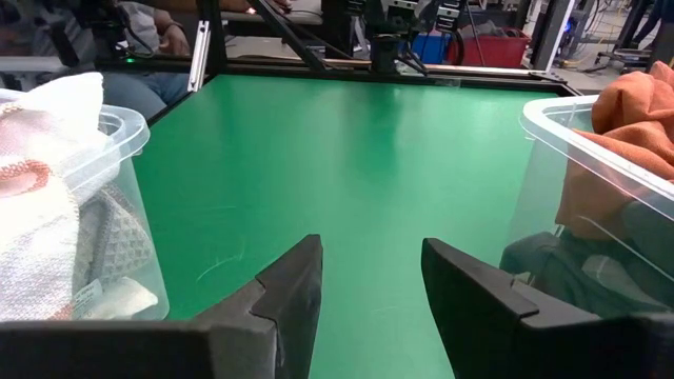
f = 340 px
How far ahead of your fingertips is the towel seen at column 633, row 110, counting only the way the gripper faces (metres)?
0.118 m

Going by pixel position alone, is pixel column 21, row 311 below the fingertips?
yes

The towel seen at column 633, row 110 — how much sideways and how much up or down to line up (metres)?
0.171 m right, 0.029 m up

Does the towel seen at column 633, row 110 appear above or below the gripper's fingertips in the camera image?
above

